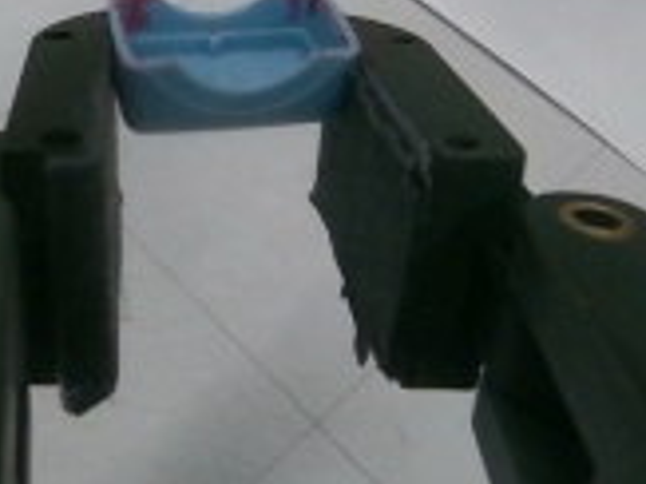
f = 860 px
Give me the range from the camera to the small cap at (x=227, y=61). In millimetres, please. Close to 84 mm.
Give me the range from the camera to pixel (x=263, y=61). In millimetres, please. Close to 84 mm.
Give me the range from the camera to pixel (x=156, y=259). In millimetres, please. Close to 167 mm.
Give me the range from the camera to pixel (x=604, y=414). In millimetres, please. Close to 66 mm.
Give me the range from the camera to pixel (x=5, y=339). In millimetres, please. Close to 61 mm.
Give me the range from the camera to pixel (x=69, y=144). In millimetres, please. Close to 77 mm.
